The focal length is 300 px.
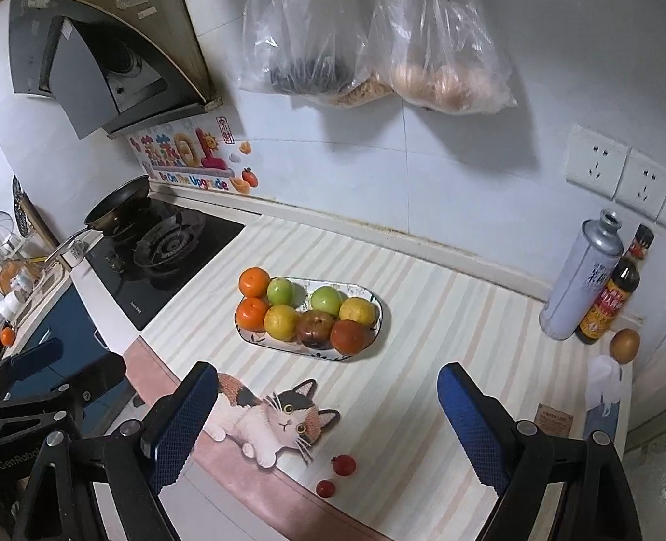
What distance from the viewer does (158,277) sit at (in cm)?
72.1

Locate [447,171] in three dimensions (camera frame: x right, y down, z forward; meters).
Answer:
(0.190, -0.165, 0.452)

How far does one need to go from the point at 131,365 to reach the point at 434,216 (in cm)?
71.2

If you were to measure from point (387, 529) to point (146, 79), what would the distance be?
1.014 metres

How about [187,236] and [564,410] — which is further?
[187,236]

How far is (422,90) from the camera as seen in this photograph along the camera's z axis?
27.8 centimetres

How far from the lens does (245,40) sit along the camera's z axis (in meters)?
0.313

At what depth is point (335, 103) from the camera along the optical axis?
1.371ft

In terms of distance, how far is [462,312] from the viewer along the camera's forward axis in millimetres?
505

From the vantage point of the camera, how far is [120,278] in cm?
76.4

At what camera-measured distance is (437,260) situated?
588mm

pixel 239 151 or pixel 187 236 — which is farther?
pixel 187 236

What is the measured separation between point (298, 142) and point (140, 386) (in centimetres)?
61.3

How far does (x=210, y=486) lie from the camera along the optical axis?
0.968m

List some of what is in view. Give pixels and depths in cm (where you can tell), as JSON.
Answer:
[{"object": "sauce bottle", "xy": [611, 301]}, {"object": "brown fruit", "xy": [624, 344]}, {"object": "patterned oval plate", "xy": [377, 330], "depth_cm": 48.3}, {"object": "grey can", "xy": [580, 279], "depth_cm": 32.9}]

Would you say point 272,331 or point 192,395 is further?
point 272,331

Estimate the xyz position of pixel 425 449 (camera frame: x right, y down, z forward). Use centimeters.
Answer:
(13.4, 25.2, 35.6)

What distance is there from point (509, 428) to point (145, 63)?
84.3 centimetres
